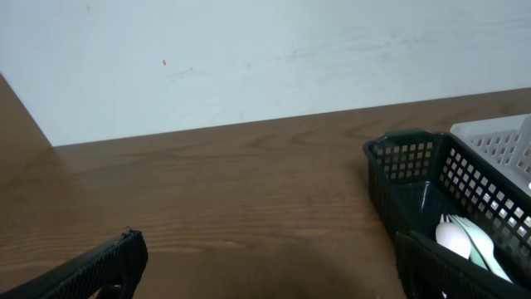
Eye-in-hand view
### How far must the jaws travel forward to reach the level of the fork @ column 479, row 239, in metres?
0.158 metres

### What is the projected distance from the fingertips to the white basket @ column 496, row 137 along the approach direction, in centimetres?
28.8 centimetres

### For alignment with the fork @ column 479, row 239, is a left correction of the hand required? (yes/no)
no

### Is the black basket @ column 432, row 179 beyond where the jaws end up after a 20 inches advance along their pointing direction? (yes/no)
no

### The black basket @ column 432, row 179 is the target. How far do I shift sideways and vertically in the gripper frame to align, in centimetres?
right 25.0 centimetres, then down 14.7 centimetres

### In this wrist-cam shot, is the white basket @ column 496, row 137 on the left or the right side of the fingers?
right

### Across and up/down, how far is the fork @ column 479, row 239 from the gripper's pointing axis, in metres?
right 0.242 metres, then down 0.153 metres

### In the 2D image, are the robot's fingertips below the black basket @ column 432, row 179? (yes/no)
yes

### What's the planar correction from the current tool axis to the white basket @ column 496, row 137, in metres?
right 0.334 metres, then down 0.083 metres

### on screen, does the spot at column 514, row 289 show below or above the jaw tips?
below

